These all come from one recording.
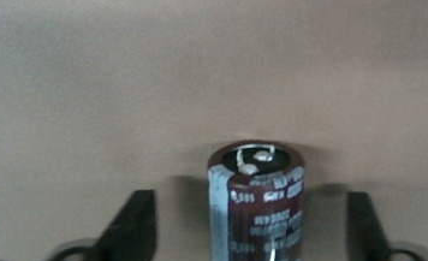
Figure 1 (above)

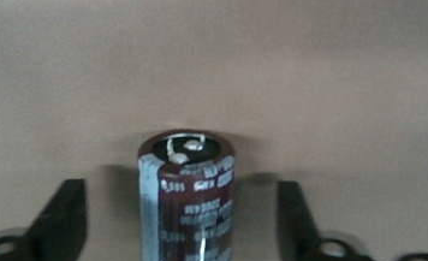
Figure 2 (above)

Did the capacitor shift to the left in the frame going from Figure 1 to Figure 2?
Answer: yes
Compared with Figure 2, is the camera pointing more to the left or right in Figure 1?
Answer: left
